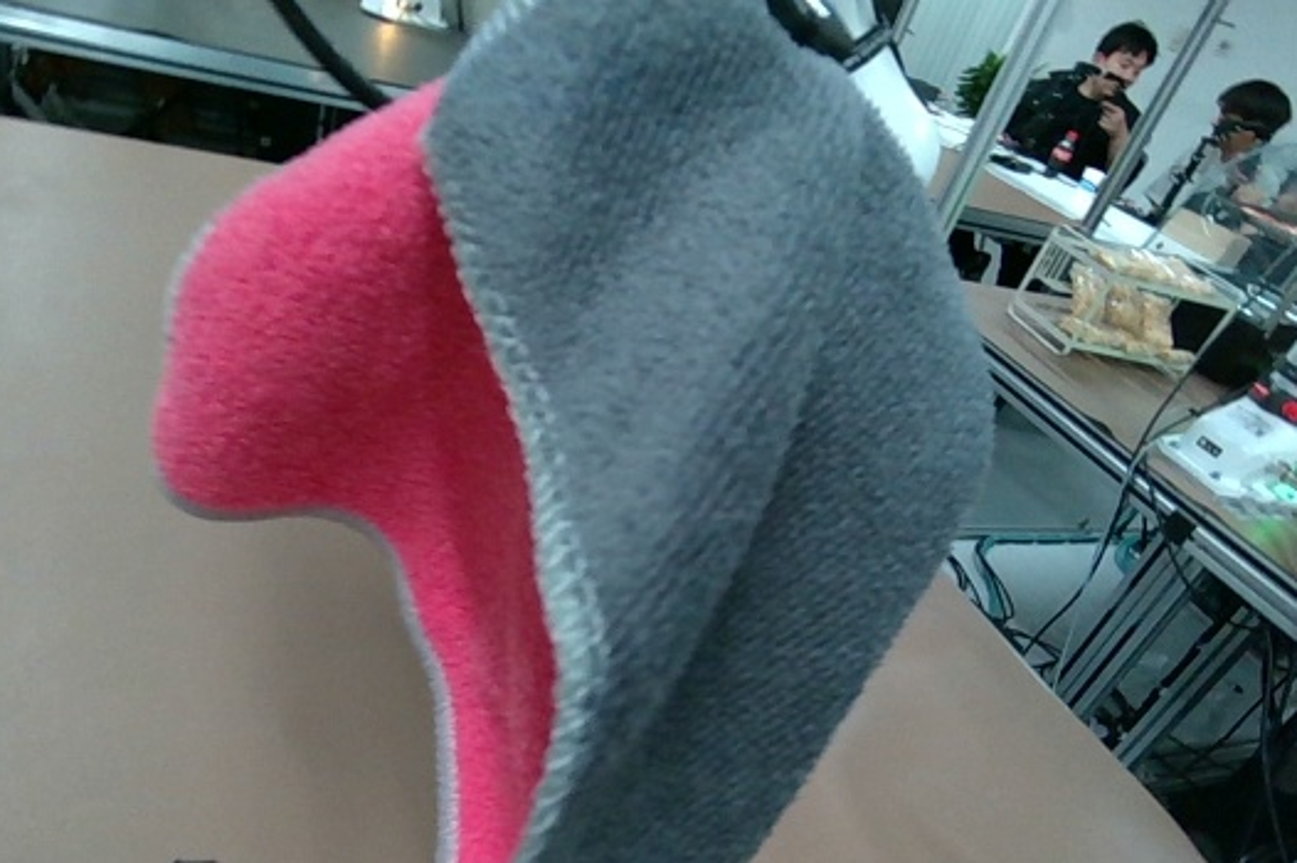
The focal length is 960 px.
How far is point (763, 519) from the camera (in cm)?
13.2
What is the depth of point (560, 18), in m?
0.125
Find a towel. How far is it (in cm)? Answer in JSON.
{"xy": [684, 536], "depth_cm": 12.2}
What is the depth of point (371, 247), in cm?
13.7
